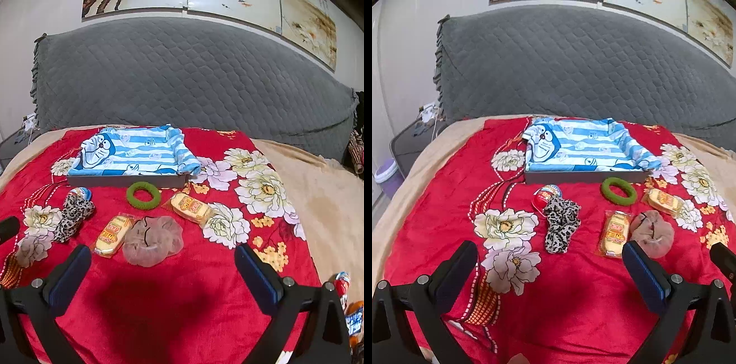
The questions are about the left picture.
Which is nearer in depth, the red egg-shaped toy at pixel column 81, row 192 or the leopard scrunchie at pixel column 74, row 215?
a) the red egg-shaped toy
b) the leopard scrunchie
b)

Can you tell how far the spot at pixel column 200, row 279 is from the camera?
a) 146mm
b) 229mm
b)

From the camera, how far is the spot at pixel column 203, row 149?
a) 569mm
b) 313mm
a)

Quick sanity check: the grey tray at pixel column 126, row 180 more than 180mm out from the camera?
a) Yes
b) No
a)

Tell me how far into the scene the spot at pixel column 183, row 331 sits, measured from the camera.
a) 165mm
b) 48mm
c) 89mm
a)

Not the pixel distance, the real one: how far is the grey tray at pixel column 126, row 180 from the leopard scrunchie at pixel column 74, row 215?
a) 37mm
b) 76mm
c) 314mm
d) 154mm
d)

